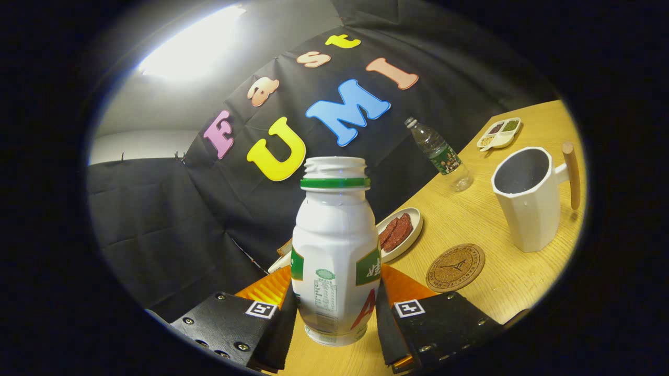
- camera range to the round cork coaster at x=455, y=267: 14 centimetres
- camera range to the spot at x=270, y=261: 82 centimetres
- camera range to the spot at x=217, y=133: 88 centimetres
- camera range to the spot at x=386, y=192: 74 centimetres
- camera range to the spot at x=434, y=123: 66 centimetres
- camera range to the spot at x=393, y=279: 10 centimetres
